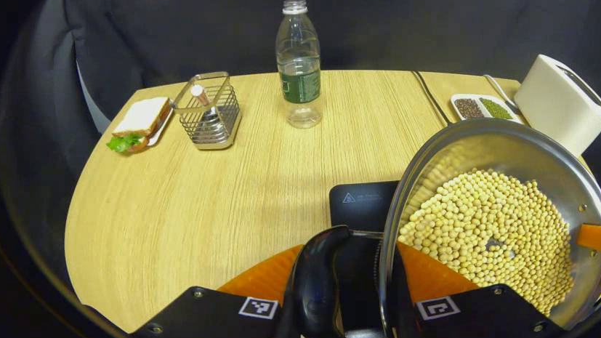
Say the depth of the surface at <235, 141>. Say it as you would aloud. Thirteen inches
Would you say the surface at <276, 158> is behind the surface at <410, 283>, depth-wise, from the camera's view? Yes
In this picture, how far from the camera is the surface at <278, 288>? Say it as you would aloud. Four inches
